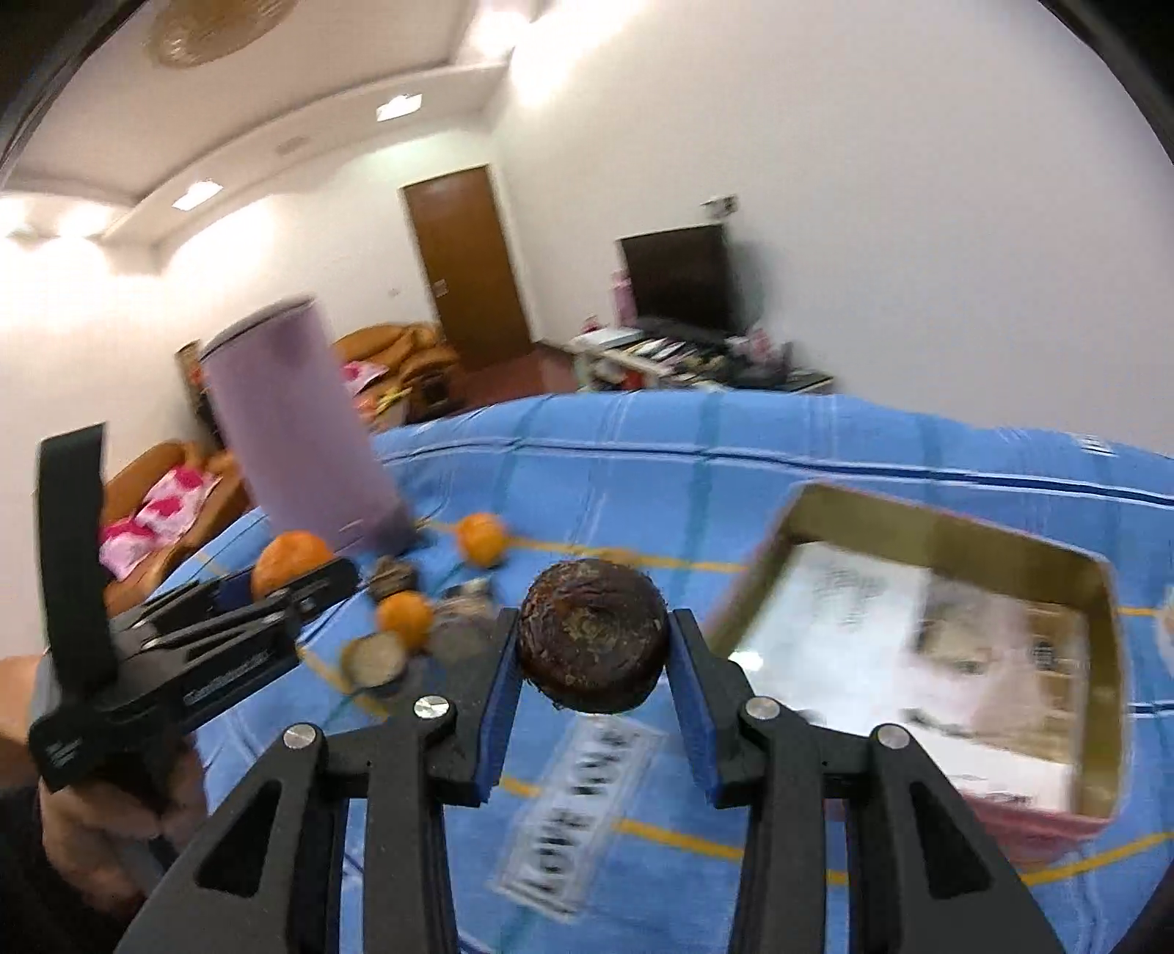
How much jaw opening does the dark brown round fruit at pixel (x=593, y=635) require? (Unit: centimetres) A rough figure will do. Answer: 4 centimetres
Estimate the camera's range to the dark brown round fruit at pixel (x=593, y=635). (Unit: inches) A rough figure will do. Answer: 4 inches or so.
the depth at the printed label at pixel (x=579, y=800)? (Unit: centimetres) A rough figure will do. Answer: 15 centimetres, roughly.
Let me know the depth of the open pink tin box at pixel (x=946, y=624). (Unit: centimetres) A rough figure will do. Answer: 17 centimetres or so.
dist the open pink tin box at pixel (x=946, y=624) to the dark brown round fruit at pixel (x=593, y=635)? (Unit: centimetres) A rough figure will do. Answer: About 20 centimetres apart.
